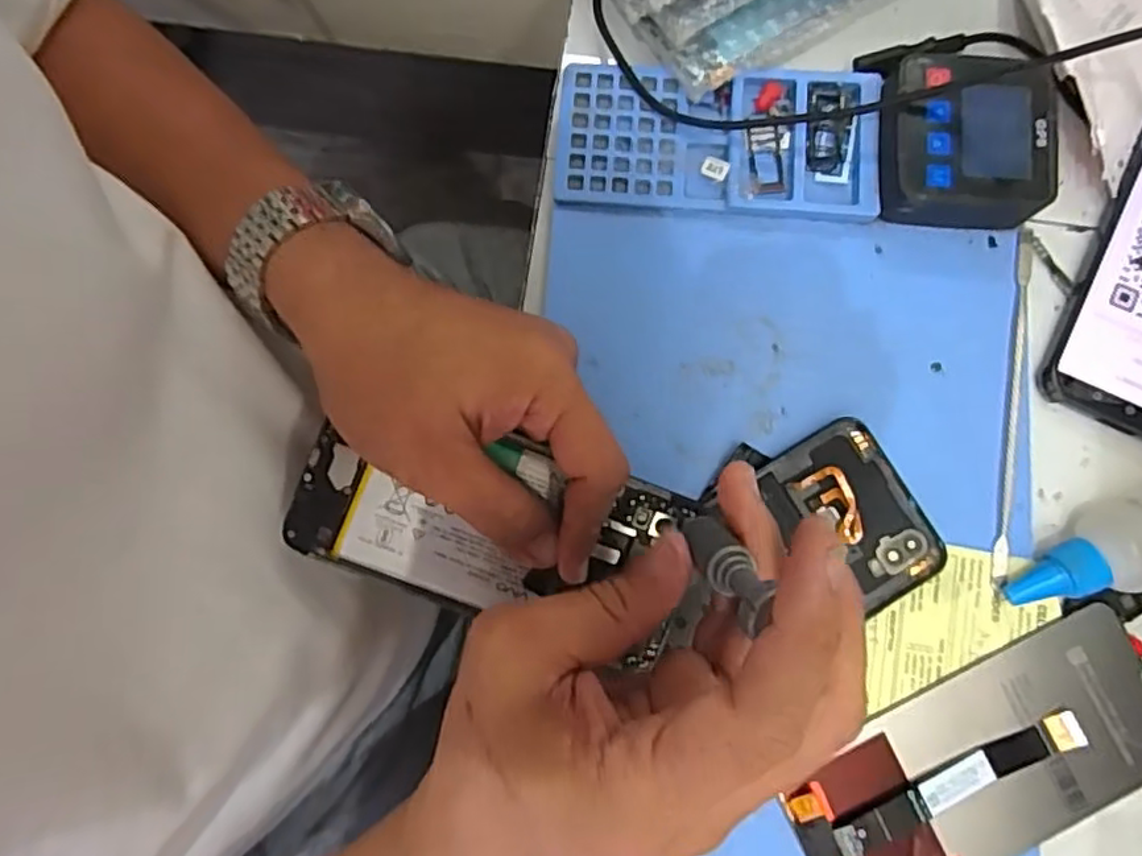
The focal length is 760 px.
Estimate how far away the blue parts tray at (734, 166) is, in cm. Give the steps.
Edge pixels: (553, 132), (878, 149)
Physical span ≈ 15.4 cm
Span in the image = √((878 - 553)² + (149 - 132)²) = 325 px
Depth = focal length × physical span / span in the image = 760 × 15.4 / 325 = 36.0 cm
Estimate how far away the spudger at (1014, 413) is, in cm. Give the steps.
Edge pixels: (1028, 240), (1001, 586)
Physical span ≈ 15.5 cm
Span in the image = √((1028 - 1001)² + (586 - 240)²) = 347 px
Depth = focal length × physical span / span in the image = 760 × 15.5 / 347 = 33.9 cm
